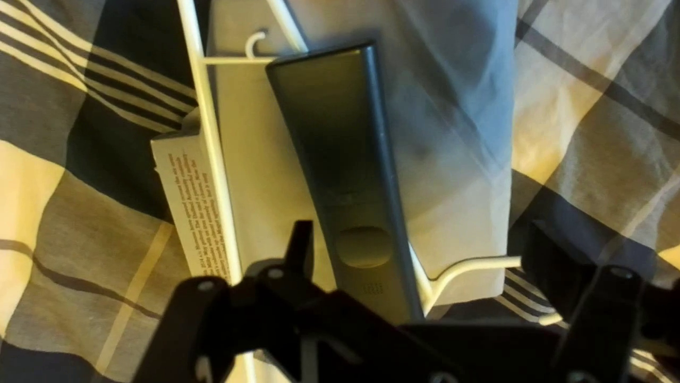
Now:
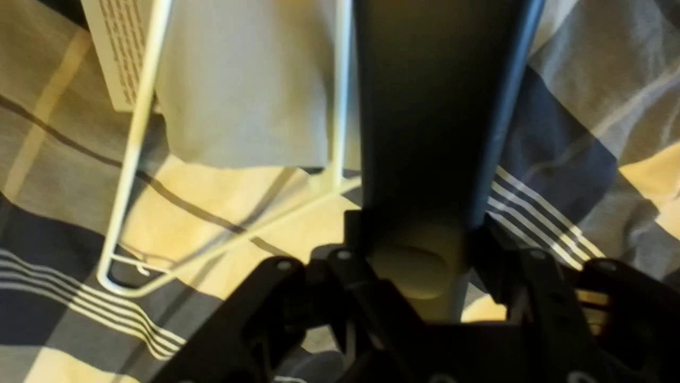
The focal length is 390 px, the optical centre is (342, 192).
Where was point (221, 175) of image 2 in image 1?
hidden
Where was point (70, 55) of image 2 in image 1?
[155, 244]
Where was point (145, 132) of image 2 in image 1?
hidden
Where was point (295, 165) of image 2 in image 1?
hidden
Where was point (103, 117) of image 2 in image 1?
hidden
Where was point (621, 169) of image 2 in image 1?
[661, 256]
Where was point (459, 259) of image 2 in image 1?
moved
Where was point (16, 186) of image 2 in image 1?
[107, 359]
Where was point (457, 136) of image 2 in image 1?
moved
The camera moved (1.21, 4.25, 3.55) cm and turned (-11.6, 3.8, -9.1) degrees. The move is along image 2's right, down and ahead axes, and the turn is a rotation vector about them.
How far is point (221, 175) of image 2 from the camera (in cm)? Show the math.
In image 1: hidden, so can't triangulate
Depth ≈ 29.4 cm
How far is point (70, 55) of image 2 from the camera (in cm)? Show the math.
In image 1: (155, 244)
Lens distortion: small
Without the rotation = (155, 244) rotated by (11.6, -3.8, 9.1) degrees = (122, 132)
Shift in y = 132 − 55 = 77 px
Pixels from centre = 132 − 192 = -60 px
Depth = (focal length × move down − pixels from centre × move ahead) / shift = (390 × 4.25 − (-60) × 3.55) / 77 = (1657.5 − (-213)) / 77 = 1870.5 / 77 = 24.3 cm
